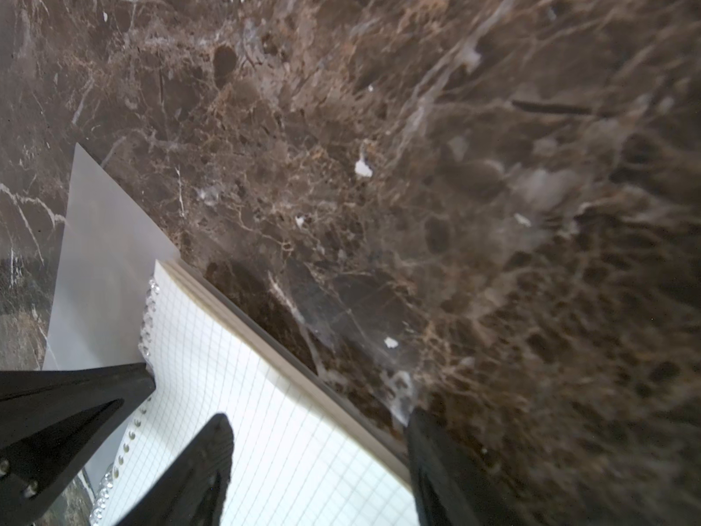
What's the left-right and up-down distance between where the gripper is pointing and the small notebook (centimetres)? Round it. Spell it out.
left: zero centimetres / down: four centimetres

